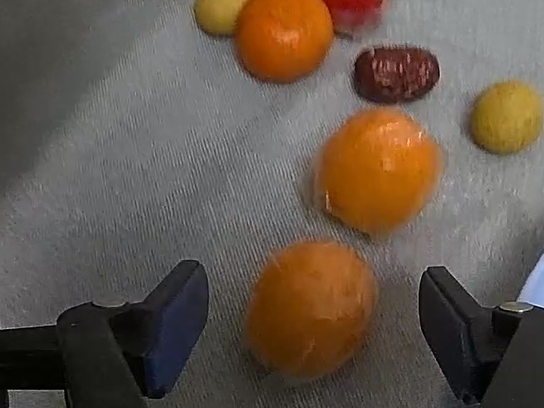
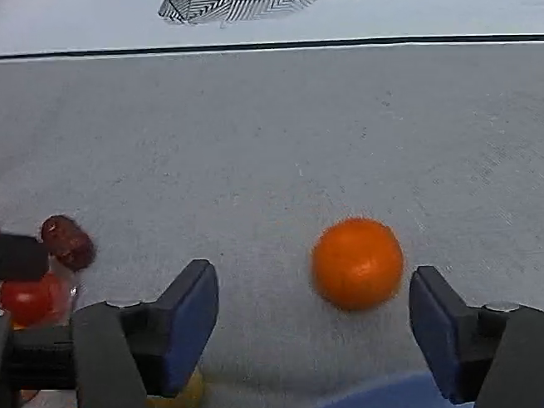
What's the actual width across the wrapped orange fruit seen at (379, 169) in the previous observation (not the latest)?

3.7 cm

